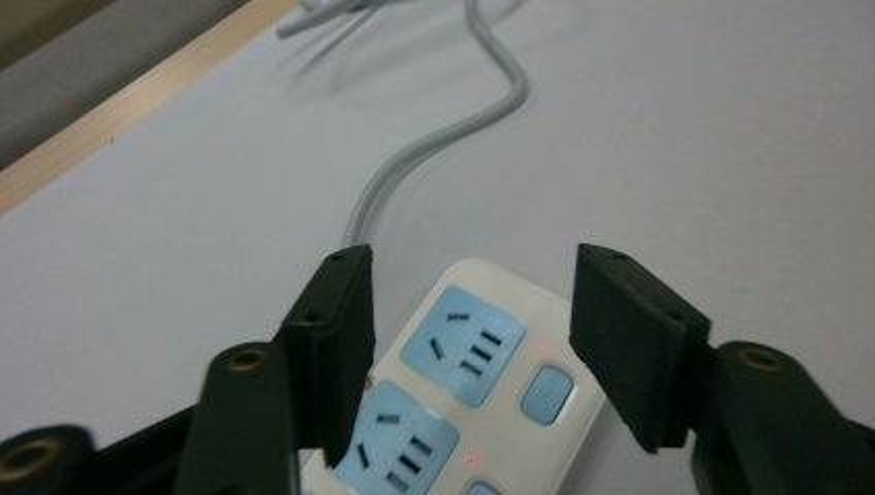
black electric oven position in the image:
not in view
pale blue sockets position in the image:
<465, 345>
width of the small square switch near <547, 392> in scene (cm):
1.1
